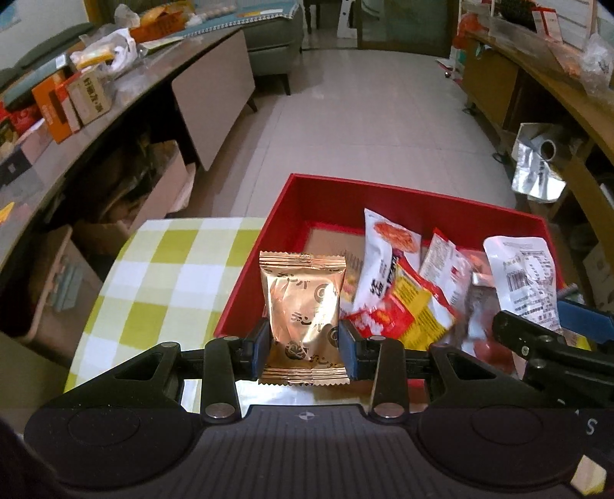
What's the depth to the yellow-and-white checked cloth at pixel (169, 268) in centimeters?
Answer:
approximately 31.7 cm
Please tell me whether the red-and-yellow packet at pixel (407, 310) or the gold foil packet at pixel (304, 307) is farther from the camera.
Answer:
the red-and-yellow packet
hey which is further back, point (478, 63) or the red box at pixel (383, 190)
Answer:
point (478, 63)
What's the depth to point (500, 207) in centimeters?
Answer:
approximately 23.9 cm
